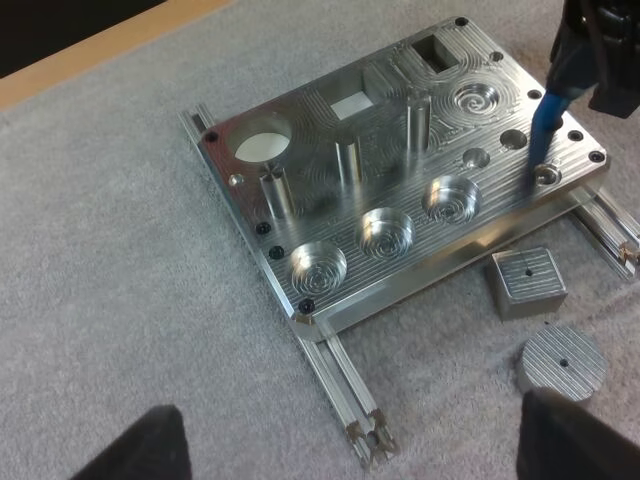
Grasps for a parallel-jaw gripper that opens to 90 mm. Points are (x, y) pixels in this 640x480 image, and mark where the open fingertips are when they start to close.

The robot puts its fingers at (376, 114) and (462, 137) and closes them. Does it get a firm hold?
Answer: Yes

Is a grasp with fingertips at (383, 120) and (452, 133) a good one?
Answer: Yes

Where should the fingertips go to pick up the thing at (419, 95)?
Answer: [[389, 130], [444, 130]]

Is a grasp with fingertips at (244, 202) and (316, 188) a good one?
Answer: Yes

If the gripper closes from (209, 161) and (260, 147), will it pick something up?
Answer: No

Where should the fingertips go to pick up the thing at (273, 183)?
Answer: [[253, 206], [306, 190]]

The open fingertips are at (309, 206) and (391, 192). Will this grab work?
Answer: No

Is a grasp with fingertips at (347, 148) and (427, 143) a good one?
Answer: No

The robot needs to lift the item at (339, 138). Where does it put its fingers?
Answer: [[324, 164], [376, 164]]

